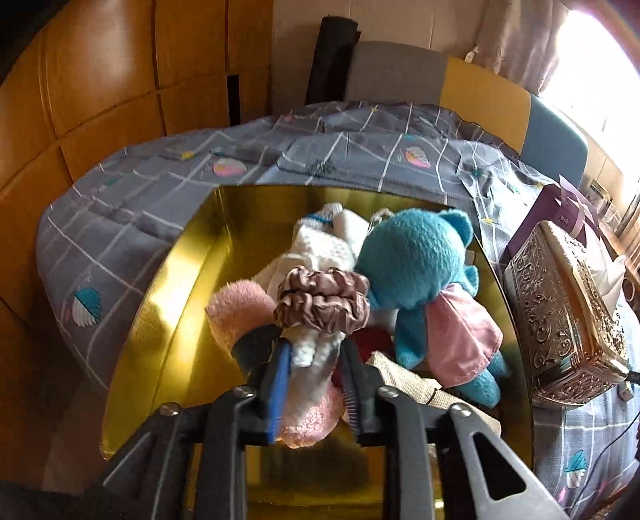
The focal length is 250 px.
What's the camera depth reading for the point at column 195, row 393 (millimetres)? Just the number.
157
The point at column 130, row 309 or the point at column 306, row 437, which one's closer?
point at column 306, row 437
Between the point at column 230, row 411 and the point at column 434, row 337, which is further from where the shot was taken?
point at column 434, row 337
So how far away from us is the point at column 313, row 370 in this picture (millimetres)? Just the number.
114
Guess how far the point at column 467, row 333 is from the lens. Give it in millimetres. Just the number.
127
